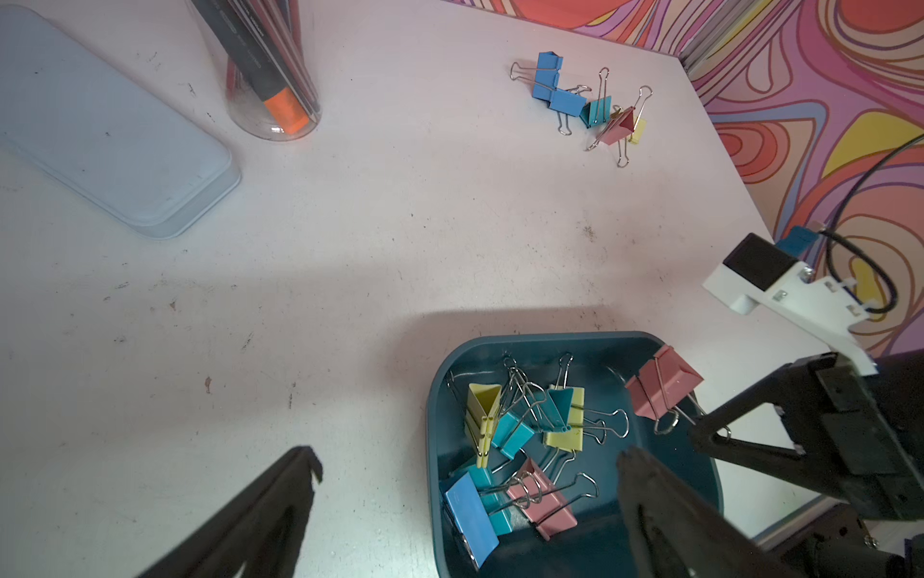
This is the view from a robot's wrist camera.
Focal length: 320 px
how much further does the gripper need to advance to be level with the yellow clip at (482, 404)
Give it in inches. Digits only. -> 4.6
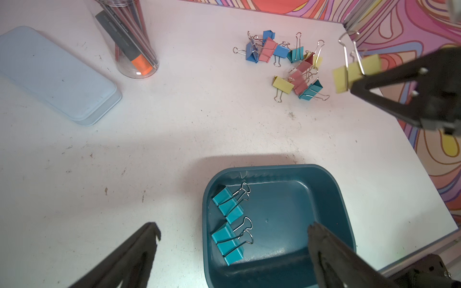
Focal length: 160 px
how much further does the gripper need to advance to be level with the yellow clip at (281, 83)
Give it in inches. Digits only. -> 14.7
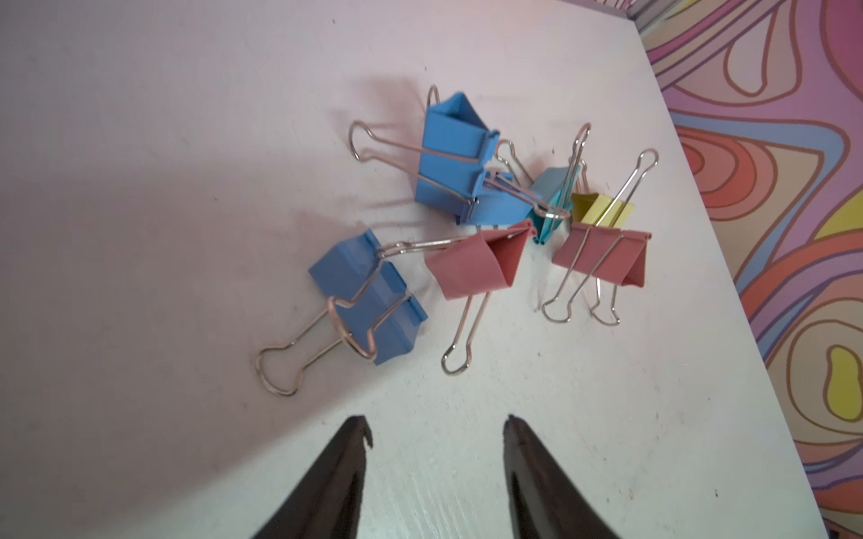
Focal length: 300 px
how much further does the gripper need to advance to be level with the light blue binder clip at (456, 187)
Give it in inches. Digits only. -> 3.6
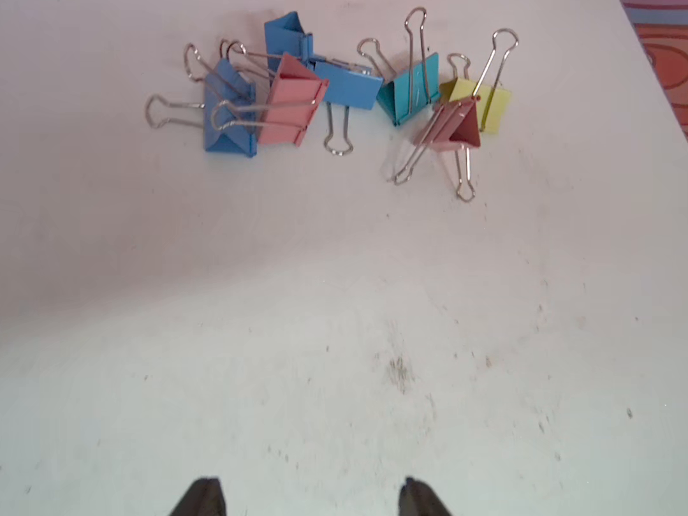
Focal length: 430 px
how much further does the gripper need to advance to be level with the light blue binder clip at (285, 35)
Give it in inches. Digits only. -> 9.3
